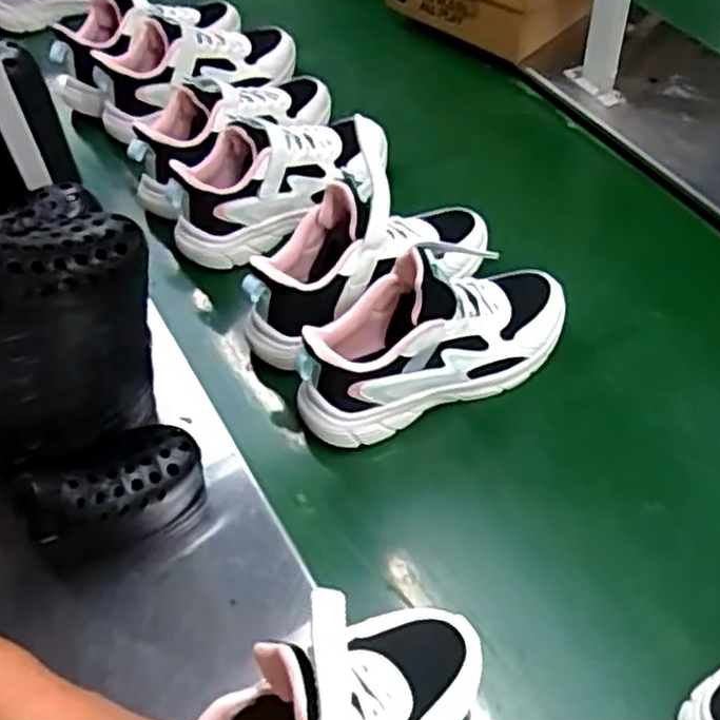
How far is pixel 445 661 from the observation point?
507mm

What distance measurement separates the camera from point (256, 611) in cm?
59.3

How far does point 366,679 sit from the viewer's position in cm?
49.1

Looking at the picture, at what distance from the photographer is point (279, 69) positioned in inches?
41.30

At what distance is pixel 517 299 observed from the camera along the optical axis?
733mm

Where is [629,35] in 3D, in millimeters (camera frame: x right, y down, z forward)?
(382, -458, 1084)

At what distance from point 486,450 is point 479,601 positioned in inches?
5.33

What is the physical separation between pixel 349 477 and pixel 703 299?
415mm

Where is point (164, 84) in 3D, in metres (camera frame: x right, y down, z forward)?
(-0.227, -0.325, 0.952)

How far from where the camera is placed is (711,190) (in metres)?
0.897

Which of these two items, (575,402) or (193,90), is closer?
(575,402)

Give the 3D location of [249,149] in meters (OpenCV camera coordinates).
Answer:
(-0.111, -0.216, 0.819)

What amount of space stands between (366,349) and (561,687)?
32.0cm

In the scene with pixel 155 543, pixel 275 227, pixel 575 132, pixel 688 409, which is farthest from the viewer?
pixel 575 132

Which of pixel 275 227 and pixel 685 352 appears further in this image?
pixel 275 227

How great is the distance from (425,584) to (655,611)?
178 mm

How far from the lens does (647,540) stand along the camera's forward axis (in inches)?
24.95

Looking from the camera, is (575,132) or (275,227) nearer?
(275,227)

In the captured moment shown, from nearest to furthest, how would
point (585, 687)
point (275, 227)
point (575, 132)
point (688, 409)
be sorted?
1. point (585, 687)
2. point (688, 409)
3. point (275, 227)
4. point (575, 132)

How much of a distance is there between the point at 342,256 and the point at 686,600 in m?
0.397

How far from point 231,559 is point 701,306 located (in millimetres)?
526

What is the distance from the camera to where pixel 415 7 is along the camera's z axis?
1.092m

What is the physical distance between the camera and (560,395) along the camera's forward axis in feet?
2.364
